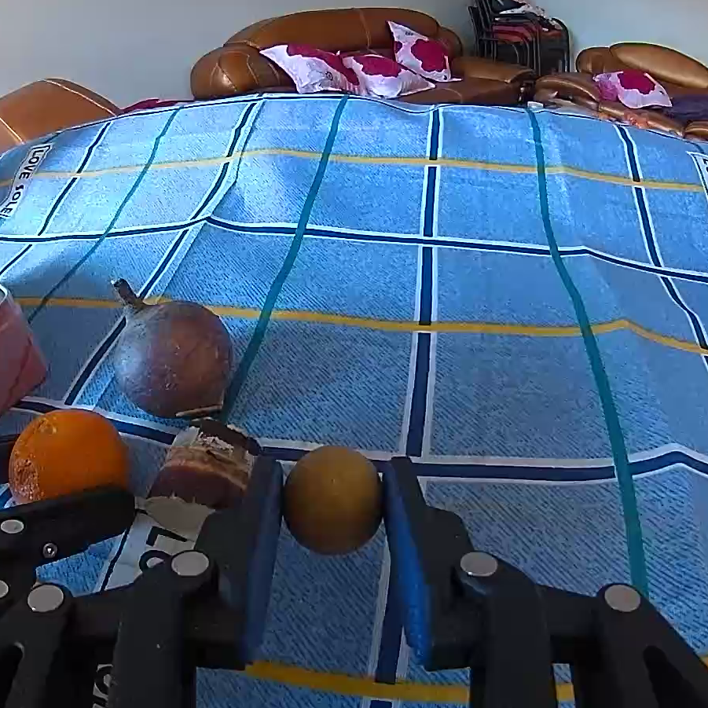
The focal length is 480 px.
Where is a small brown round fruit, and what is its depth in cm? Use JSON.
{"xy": [332, 497], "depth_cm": 11.0}
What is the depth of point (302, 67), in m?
1.997
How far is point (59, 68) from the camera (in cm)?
174.1
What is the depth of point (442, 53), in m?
2.612
